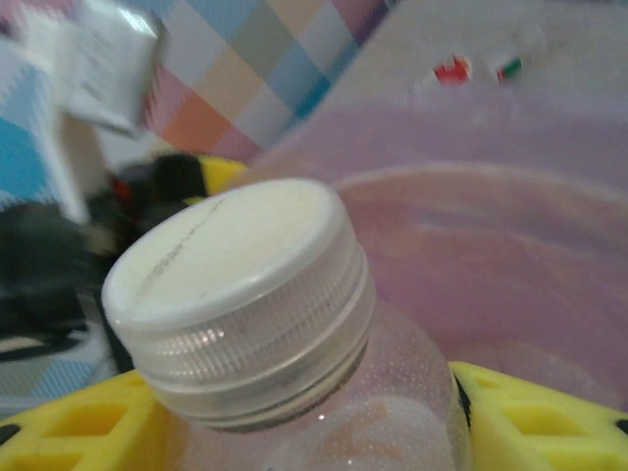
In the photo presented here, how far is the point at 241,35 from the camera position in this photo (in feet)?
1.907

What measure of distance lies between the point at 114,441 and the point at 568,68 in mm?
551

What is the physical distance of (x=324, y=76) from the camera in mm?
707

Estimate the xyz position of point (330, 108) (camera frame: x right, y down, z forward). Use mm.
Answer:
(35, -212, 636)

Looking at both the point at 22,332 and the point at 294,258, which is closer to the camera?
the point at 294,258

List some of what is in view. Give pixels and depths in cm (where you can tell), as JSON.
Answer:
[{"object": "pink bag", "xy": [510, 246]}, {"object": "white cap", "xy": [231, 257], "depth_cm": 6.0}]

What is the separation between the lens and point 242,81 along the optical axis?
620mm

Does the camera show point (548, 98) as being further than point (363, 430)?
Yes

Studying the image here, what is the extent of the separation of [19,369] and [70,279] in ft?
2.163

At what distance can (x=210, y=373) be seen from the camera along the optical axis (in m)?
0.055

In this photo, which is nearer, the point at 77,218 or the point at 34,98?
the point at 77,218

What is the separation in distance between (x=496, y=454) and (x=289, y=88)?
68.6 centimetres

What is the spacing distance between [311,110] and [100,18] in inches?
24.75

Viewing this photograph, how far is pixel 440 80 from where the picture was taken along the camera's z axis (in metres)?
0.462

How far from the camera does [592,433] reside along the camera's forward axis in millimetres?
61

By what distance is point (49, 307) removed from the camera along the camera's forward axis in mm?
151

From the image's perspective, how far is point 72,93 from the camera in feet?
0.429

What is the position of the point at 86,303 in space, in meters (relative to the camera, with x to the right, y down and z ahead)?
(-0.089, 0.027, 0.154)
